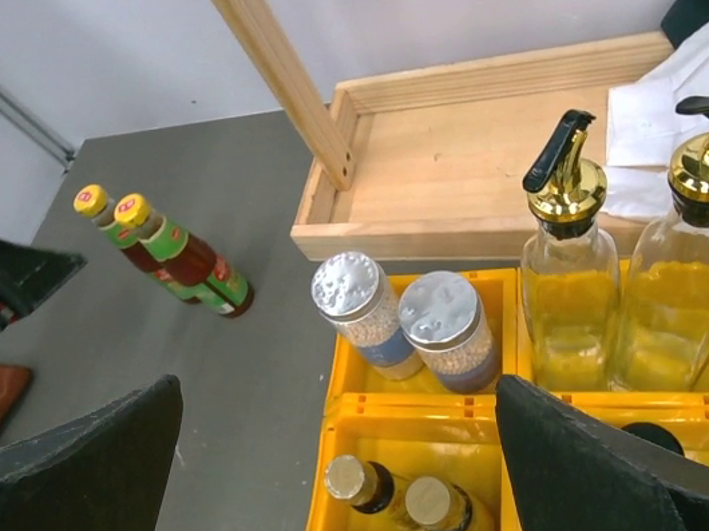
Is the yellow-capped bottle seen at (570, 266) positioned to the left or right of the gripper in this frame?
right
How much more must the gripper move forward for its fingers to be level with the yellow-capped bottle seen at (570, 266) (centimeters)?
11.8
